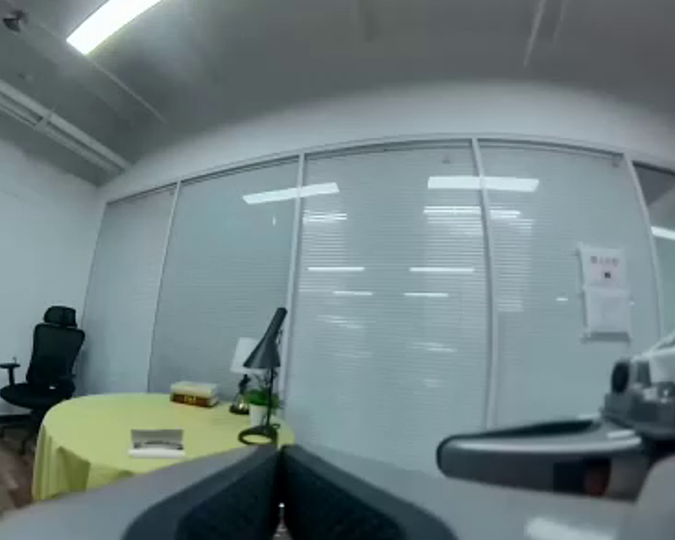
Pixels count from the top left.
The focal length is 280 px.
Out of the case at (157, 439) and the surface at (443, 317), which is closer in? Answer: case at (157, 439)
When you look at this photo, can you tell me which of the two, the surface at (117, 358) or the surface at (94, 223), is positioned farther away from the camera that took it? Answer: surface at (94, 223)
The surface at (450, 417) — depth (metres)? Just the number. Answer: 1.25
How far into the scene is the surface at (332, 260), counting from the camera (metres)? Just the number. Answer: 1.61
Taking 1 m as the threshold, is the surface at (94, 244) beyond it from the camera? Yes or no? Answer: yes
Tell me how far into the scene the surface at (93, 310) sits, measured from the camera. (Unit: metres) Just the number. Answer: 1.91
